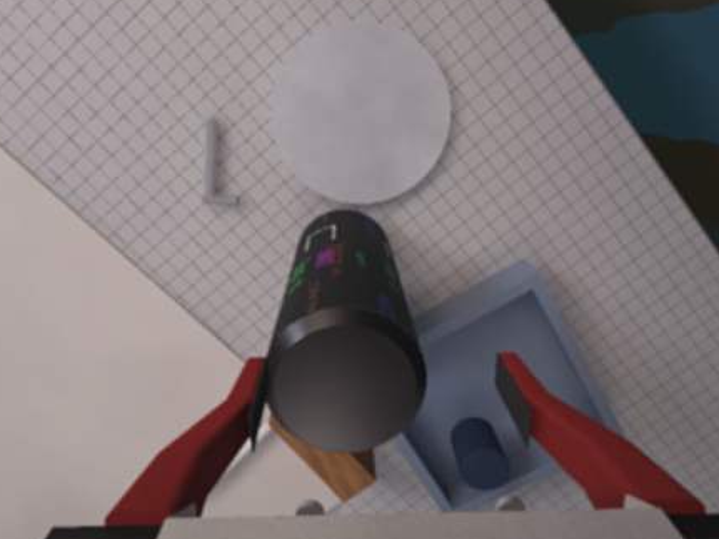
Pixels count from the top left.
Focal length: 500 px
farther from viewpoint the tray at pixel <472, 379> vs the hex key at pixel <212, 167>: tray
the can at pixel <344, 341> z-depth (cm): 15.5
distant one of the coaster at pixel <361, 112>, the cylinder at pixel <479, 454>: cylinder
